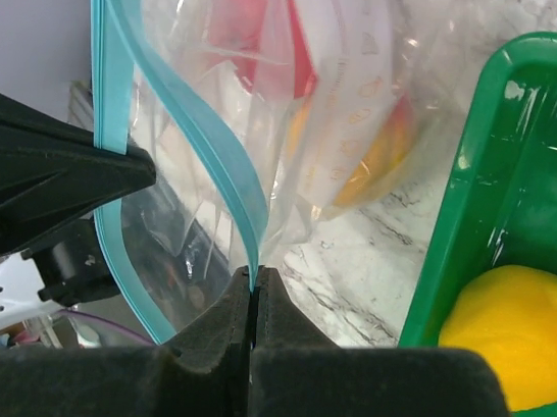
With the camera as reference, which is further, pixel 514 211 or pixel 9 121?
pixel 514 211

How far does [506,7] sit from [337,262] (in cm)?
20.3

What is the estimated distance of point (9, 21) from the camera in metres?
0.494

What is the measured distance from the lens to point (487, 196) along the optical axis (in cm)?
19.9

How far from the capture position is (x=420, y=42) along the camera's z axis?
0.793 ft

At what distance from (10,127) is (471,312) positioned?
0.733ft

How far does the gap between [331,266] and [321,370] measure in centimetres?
30.7

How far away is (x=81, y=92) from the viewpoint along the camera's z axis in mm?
598

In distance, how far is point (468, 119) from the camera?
0.174 meters

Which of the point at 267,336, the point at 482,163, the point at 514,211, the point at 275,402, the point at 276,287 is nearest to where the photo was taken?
the point at 275,402

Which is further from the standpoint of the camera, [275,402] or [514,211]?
[514,211]

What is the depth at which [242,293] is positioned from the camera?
0.110 metres

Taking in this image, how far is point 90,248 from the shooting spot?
0.417m

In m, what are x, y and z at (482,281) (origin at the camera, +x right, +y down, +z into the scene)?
(0.107, 0.039, 0.209)

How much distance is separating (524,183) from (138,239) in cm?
43.8

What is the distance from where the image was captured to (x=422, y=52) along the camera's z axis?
243mm

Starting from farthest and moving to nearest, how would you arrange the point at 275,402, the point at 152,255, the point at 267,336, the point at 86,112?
the point at 86,112 > the point at 152,255 > the point at 267,336 > the point at 275,402

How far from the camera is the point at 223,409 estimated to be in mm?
52

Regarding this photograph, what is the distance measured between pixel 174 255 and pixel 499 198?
1.224ft

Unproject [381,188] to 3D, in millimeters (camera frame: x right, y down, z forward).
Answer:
(72, -14, 283)

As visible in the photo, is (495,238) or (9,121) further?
(495,238)

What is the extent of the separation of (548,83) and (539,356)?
12.7cm

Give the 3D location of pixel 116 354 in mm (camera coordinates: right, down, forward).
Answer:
(-13, 12, 32)
